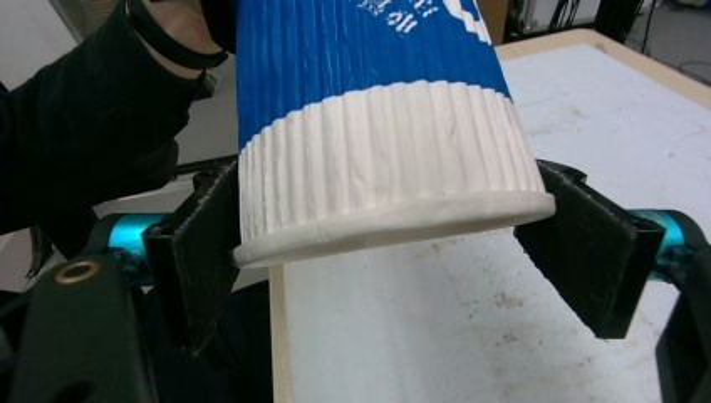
Question: Could you estimate how far the spot at pixel <354, 64> is from the camera?
[1] 16.2 centimeters [2] 7.6 centimeters [3] 5.2 centimeters [4] 11.1 centimeters
Answer: [2]

Question: Range to the spot at pixel <540, 47>?
[1] 13.6 centimeters [2] 59.1 centimeters [3] 28.4 centimeters
Answer: [2]

Question: Find the depth of the spot at pixel <547, 178>.
[1] 5.4 centimeters [2] 16.8 centimeters [3] 9.5 centimeters
Answer: [3]

